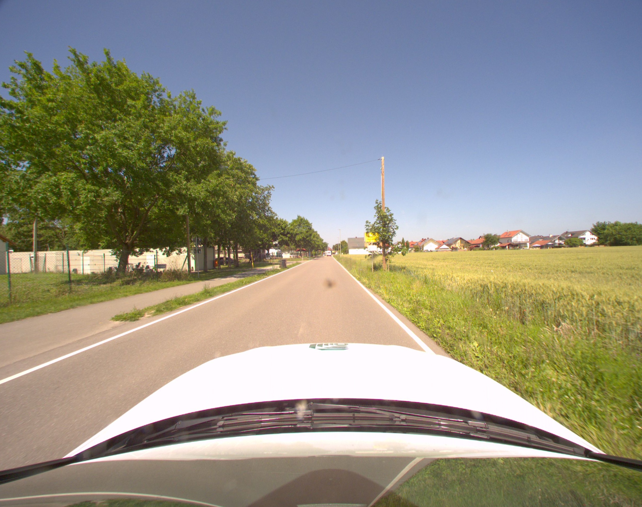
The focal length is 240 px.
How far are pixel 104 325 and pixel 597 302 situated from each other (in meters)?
9.60

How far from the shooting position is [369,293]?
8.85m

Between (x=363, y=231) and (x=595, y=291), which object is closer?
(x=595, y=291)

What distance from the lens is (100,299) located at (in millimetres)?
8526

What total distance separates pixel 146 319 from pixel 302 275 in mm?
11747

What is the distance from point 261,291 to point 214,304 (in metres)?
2.74

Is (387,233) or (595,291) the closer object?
(595,291)

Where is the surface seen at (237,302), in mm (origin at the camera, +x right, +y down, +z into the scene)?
(-2829, 1601, 7735)

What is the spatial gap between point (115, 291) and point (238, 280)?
5353 mm

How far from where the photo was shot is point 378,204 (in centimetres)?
1561

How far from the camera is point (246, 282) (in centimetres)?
1304

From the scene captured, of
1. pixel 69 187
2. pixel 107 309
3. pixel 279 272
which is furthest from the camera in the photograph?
pixel 279 272

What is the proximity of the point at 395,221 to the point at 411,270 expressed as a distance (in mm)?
3699

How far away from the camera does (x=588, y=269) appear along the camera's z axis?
10727mm

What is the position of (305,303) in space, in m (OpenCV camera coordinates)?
(-0.61, 1.55, 7.33)

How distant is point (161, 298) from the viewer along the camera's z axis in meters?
8.75

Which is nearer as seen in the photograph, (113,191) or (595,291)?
(595,291)

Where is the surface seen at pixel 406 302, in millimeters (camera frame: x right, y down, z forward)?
(2305, 1429, 6868)

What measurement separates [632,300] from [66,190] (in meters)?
17.7

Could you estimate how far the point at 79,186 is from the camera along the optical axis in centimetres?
1100

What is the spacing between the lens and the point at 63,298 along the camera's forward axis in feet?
27.0

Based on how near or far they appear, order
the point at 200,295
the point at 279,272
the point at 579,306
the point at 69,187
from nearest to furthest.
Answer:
the point at 579,306, the point at 200,295, the point at 69,187, the point at 279,272

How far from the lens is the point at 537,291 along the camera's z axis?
4.94 meters
